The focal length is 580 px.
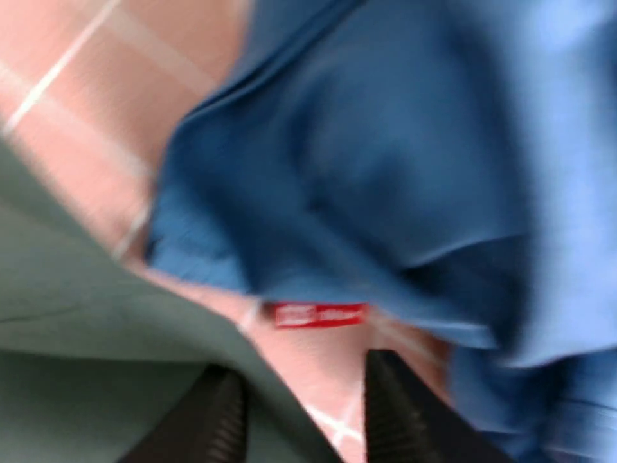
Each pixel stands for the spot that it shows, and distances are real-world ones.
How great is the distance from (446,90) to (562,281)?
0.048m

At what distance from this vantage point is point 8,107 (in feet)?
0.591

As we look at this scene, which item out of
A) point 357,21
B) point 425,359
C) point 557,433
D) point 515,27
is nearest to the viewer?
point 515,27

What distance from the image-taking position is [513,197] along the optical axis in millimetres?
124

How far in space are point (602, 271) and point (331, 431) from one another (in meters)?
0.115

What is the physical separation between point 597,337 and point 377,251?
2.20 inches

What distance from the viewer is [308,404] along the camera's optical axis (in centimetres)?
20.5

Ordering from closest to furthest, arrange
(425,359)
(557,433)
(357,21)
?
(357,21)
(557,433)
(425,359)

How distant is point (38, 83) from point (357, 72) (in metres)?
0.110

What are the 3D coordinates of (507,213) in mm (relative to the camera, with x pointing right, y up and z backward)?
(42, 4, -126)

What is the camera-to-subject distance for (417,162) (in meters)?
0.136

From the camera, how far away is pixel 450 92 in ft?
0.427

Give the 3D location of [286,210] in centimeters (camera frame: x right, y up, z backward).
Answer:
(-0.7, 0.6, -17.3)

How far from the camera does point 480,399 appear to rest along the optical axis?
19.4cm

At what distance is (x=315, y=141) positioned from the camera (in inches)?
5.99

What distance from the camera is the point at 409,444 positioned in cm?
8.3

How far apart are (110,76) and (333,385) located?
0.437ft

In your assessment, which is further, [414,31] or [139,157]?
[139,157]

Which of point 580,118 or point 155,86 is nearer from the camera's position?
point 580,118

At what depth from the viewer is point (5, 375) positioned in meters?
0.161

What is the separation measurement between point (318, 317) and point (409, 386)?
101mm

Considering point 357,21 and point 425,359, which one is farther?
point 425,359

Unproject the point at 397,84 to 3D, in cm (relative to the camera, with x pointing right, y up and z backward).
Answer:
(2.0, 3.3, -13.4)
